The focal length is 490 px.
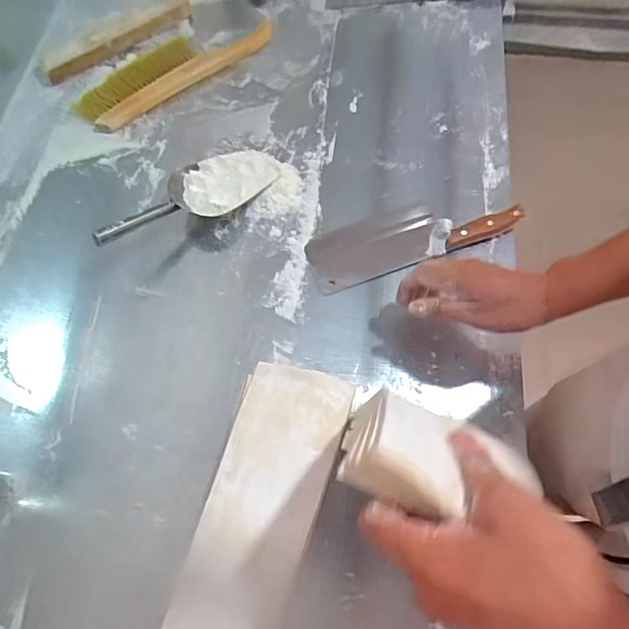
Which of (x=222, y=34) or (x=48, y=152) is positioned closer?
(x=48, y=152)

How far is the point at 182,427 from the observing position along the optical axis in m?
0.595

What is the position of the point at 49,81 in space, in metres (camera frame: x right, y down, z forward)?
(-0.426, -0.375, 0.792)

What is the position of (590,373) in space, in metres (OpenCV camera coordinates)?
(0.342, 0.073, 0.611)

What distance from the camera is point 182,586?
19.16 inches

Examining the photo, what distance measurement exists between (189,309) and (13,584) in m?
0.361

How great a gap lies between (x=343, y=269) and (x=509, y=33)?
6.151ft

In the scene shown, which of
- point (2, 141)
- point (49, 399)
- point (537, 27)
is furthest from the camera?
point (537, 27)

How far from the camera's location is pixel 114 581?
52.9cm

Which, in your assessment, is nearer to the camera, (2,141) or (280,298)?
(280,298)

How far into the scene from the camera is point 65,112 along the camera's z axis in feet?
2.569

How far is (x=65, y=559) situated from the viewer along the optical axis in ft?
1.768

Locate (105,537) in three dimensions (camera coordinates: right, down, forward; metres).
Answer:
(-0.231, 0.248, 0.545)

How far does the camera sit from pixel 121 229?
0.617m

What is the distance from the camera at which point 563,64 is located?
2132 millimetres

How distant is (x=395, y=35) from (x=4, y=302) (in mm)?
751

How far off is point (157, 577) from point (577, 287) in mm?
522

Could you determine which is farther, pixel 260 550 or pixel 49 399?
pixel 49 399

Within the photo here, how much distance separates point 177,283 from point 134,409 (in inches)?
6.92

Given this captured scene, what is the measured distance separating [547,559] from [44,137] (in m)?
0.844

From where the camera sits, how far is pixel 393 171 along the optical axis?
29.53 inches

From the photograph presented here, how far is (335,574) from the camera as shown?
52.1 cm

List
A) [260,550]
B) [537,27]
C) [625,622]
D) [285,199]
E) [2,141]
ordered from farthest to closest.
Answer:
[537,27], [2,141], [285,199], [260,550], [625,622]
